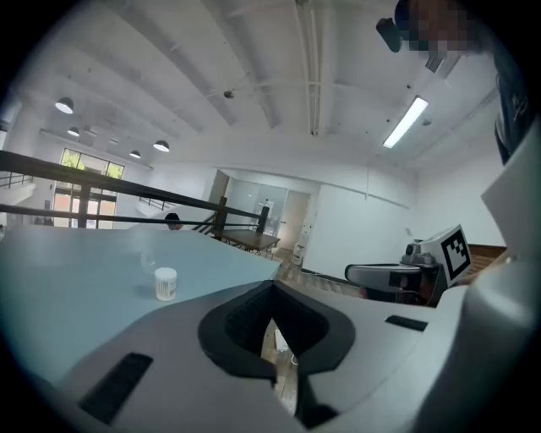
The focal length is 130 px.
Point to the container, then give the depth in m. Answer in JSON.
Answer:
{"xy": [166, 282], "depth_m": 0.251}

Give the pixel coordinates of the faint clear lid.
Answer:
(148, 257)

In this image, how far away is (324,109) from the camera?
2132mm

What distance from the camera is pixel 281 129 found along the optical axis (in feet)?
10.464

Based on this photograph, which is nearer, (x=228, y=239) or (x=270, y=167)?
(x=228, y=239)

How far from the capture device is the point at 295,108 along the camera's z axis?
2.447m

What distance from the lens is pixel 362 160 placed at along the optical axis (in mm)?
2657

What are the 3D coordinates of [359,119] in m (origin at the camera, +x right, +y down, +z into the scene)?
(1.946, -2.154, 2.053)

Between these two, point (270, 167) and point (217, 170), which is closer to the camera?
point (270, 167)

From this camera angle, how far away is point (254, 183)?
5.066 m

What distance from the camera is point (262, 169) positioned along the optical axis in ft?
10.705

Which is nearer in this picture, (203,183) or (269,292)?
(269,292)

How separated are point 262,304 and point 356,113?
3.439 meters

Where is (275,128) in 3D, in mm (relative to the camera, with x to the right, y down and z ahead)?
(141, -2545, 3230)

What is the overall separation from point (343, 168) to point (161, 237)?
3522mm

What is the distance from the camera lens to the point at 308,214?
4310 mm

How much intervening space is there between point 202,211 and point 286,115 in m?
3.295

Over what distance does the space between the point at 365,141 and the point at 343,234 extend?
2519 mm

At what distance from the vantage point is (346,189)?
110.64 inches
